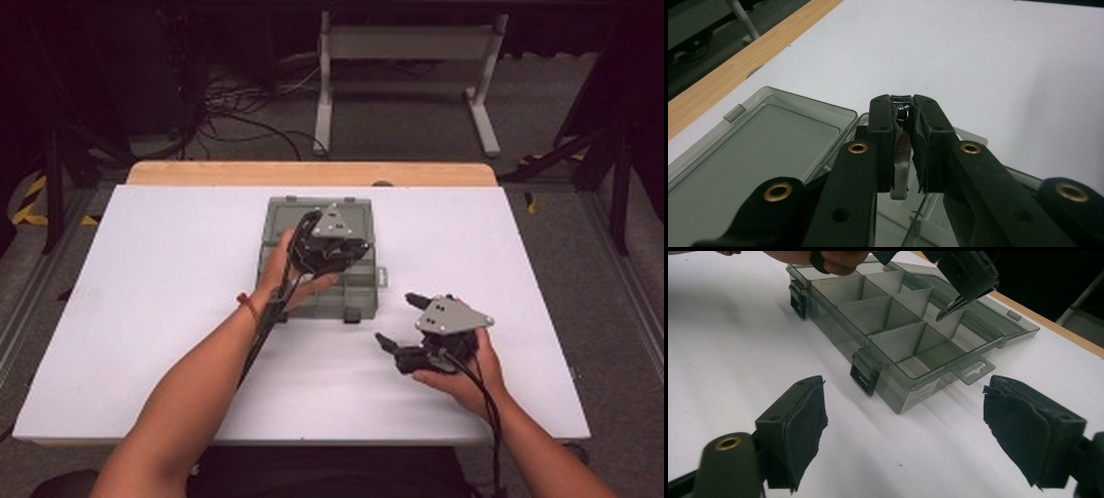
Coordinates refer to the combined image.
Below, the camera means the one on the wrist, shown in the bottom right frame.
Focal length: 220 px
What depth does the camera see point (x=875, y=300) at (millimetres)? It's about 213 millimetres away.
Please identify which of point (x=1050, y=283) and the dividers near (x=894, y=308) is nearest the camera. the dividers near (x=894, y=308)
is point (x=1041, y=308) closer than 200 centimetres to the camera Yes
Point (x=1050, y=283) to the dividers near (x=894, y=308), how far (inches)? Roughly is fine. I get 62 inches.
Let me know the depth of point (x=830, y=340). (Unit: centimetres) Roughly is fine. The camera is 22 centimetres from point (x=830, y=340).
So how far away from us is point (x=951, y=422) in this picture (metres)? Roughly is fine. Roughly 0.18 metres.
